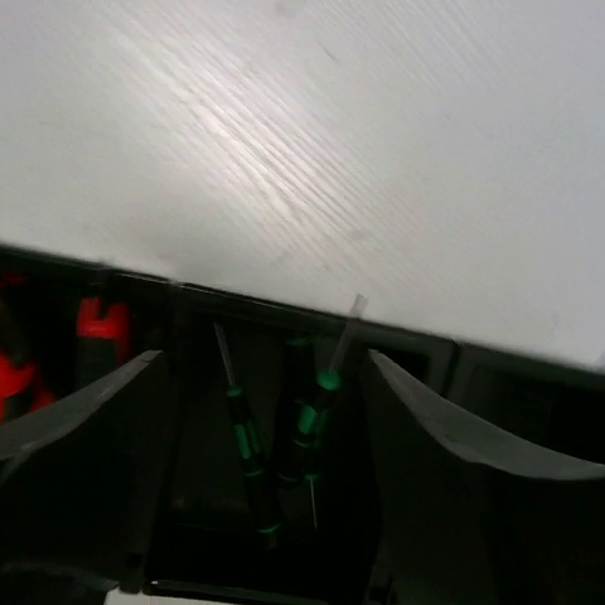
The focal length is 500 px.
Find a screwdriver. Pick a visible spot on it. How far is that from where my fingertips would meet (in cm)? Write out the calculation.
Where the fingertips would meet: pixel (263, 365), depth ≈ 14.9 cm
Screwdriver: pixel (262, 498), depth ≈ 27.8 cm
Ahead = object depth - fingertip depth = 27.8 - 14.9 = 12.9 cm
Right of the fingertips ≈ -0.6 cm
Down from the fingertips ≈ 9.0 cm
Distance = √(ahead² + right² + down²) = √(12.9² + (-0.6)² + 9.0²) = 15.7 cm
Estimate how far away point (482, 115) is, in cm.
27.2
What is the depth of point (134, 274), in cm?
19.6
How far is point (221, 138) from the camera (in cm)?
26.3
